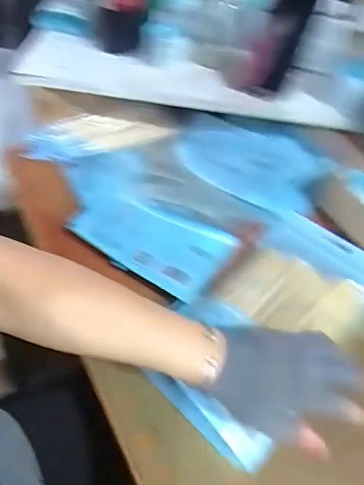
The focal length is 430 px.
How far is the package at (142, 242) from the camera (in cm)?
61.8
